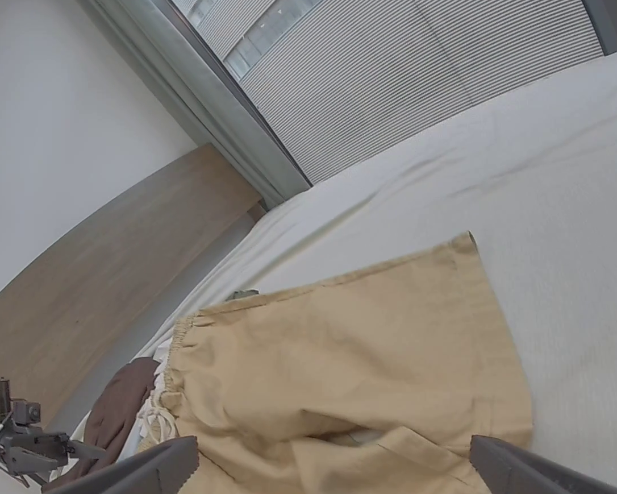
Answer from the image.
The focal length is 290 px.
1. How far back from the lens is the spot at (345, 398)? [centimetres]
18.1 centimetres
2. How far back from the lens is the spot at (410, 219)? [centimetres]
41.6 centimetres
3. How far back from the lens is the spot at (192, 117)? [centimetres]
133.9 centimetres
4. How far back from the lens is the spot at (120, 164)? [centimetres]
115.0 centimetres
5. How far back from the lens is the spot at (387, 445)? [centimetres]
11.9 centimetres
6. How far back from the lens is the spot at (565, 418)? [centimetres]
10.1 centimetres
